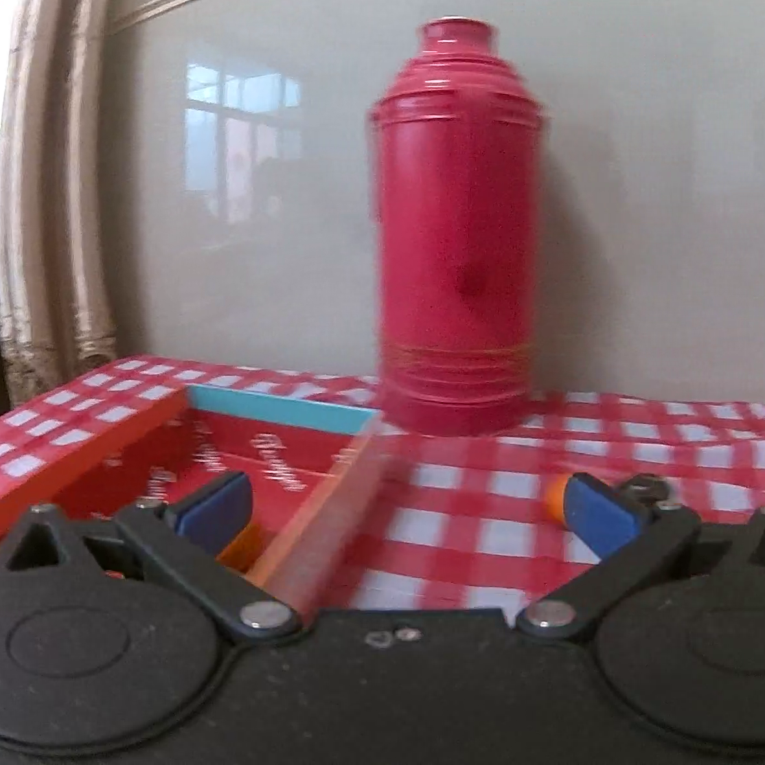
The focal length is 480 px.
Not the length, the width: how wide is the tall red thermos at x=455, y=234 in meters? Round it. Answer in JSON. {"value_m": 0.14}
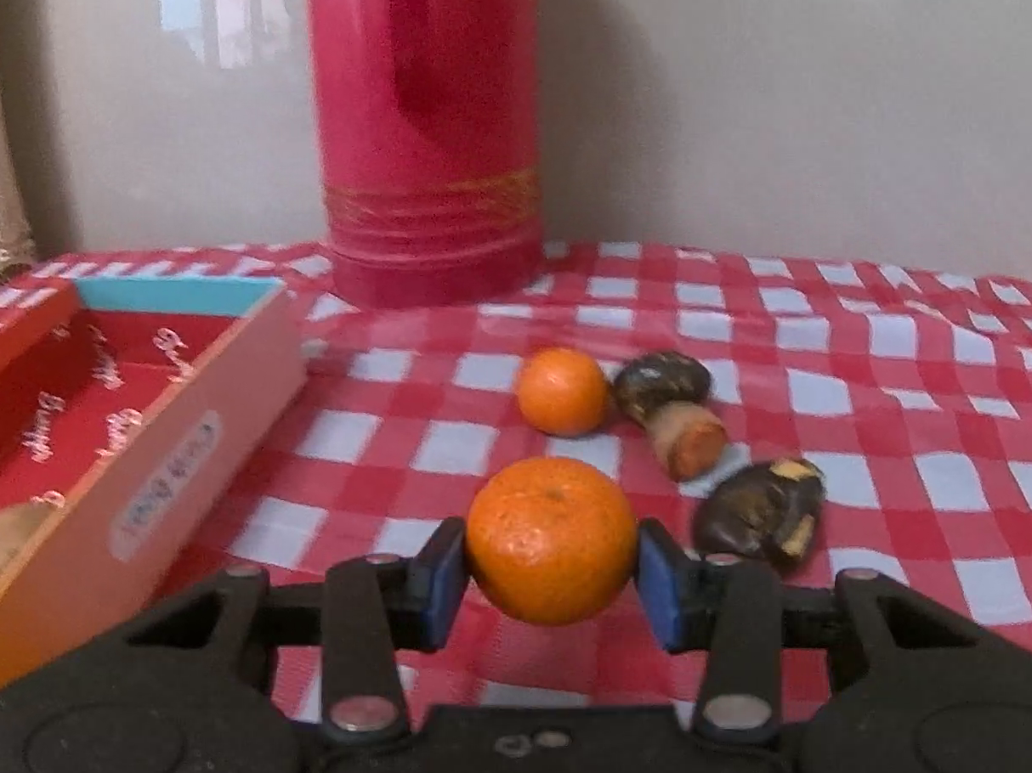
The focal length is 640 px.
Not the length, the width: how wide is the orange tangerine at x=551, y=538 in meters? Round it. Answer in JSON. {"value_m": 0.03}
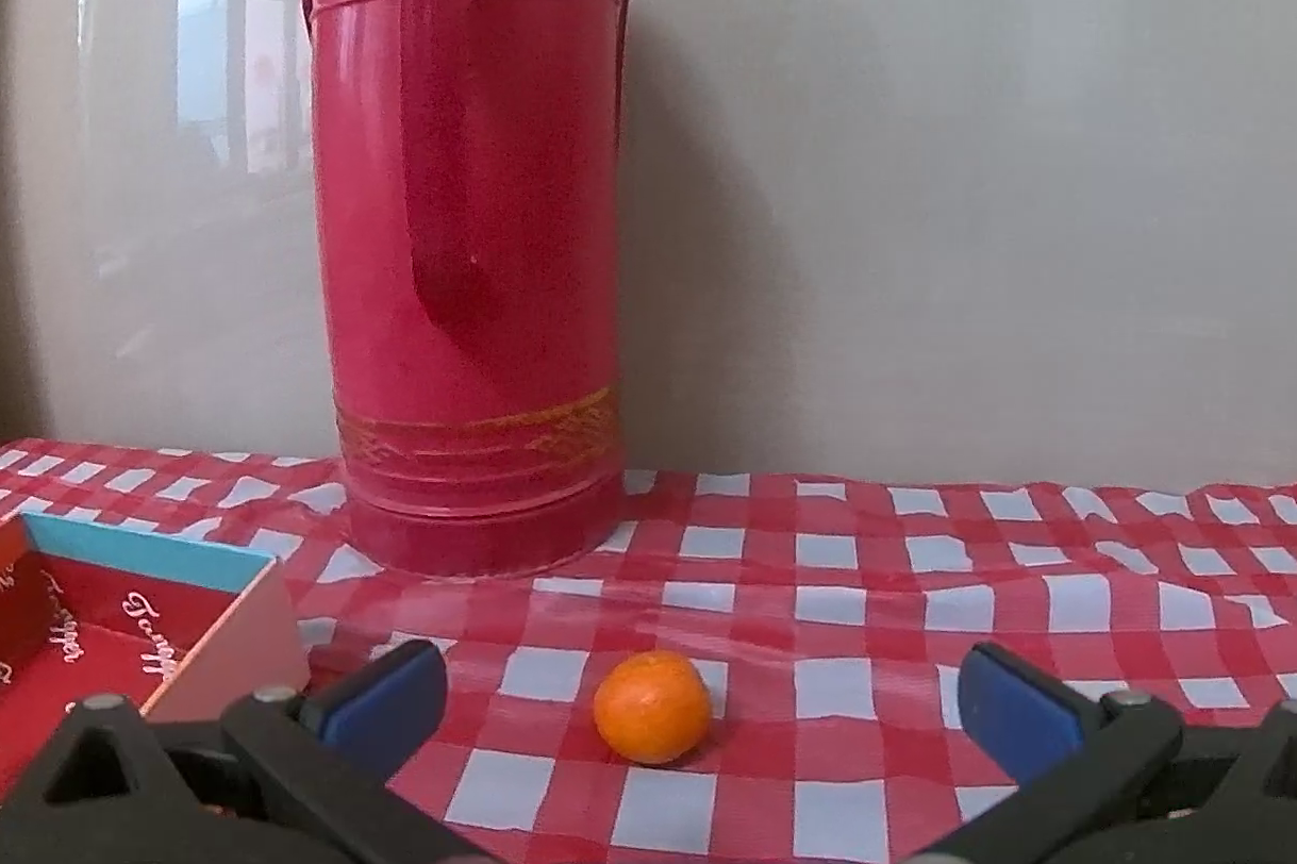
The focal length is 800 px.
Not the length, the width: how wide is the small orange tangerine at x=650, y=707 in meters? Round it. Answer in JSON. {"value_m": 0.04}
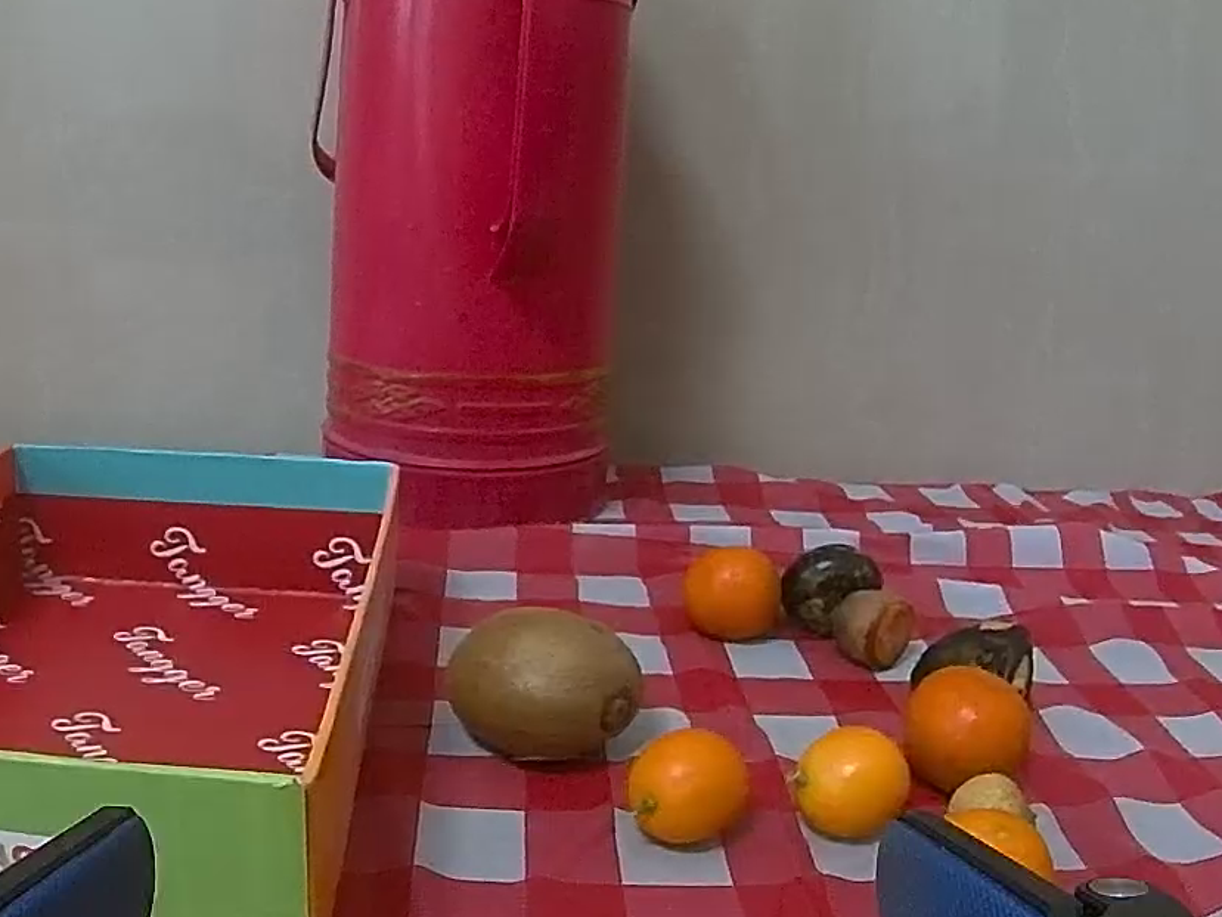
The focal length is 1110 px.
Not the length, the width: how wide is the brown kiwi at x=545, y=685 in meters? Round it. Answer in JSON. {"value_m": 0.06}
